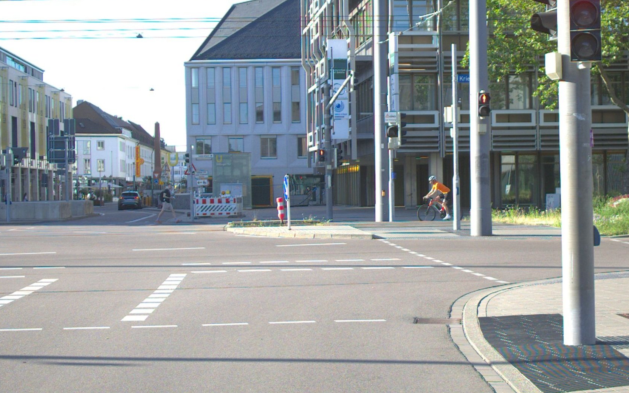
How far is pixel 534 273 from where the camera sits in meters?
20.2

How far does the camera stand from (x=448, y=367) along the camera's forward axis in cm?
1045

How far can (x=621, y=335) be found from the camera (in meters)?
12.1

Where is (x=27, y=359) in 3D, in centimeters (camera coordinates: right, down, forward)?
(-239, 135, 1078)

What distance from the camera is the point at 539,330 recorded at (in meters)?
12.7

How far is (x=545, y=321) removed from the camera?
13451 millimetres

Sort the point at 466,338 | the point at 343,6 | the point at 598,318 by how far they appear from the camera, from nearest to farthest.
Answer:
the point at 466,338, the point at 598,318, the point at 343,6

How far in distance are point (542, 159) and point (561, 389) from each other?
67.3 metres

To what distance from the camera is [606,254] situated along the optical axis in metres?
24.4

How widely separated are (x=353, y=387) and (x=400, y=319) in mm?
4582

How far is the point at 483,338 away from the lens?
12310 mm

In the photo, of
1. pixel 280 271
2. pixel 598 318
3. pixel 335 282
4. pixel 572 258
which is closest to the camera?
pixel 598 318

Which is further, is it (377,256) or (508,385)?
(377,256)

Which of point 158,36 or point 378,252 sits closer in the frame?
point 378,252

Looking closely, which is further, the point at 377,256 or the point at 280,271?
the point at 377,256

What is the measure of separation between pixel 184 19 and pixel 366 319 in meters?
21.6

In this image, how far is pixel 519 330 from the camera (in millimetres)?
12873

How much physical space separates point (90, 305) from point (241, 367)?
5.56 metres

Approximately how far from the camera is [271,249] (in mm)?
25665

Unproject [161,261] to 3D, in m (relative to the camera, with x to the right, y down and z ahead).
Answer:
(-2.71, 1.15, 23.02)

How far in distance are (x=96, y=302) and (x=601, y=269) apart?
8943 mm

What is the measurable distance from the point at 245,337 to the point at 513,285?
6883 mm

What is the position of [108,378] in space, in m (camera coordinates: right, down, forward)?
(-1.56, 1.37, 9.78)
